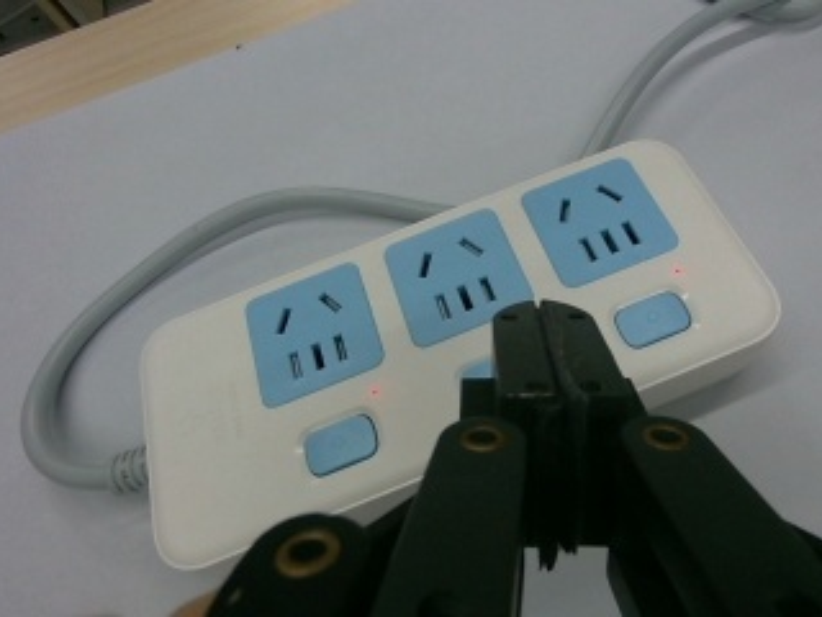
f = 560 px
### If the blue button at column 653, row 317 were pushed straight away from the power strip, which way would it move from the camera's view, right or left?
right

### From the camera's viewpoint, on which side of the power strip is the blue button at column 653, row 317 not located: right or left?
left

